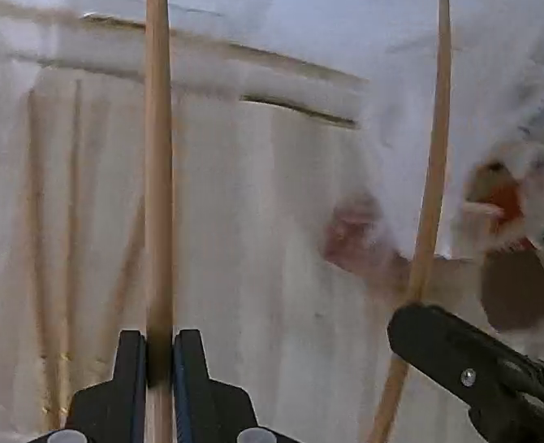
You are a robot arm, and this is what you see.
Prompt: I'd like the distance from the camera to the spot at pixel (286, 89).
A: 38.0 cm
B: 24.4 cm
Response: A

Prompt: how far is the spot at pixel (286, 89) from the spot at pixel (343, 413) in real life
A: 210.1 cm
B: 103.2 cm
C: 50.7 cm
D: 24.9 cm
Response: D

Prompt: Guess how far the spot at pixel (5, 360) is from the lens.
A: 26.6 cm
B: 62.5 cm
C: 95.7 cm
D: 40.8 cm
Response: A

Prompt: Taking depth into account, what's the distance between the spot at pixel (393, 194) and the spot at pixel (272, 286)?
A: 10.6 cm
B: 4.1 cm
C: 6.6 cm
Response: A

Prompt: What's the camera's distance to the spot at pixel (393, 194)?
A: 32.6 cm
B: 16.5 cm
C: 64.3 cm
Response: A

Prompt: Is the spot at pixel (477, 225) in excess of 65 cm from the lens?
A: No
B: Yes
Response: A

